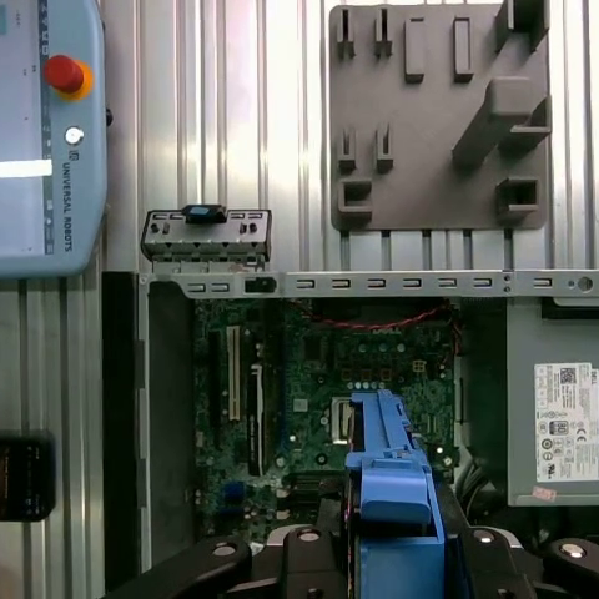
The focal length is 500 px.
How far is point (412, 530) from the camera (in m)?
0.12
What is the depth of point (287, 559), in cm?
9.9
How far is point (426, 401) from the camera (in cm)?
46.2
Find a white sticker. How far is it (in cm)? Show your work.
Position in the image: (565, 387)
Endpoints: (567, 363), (569, 480)
Size in the image = sqrt((569 - 567)**2 + (480 - 363)**2) = 117 px
True size ~ 7.7 cm
Depth = focal length * true size / size in the image = 500 * 7.7 / 117 = 32.9 cm
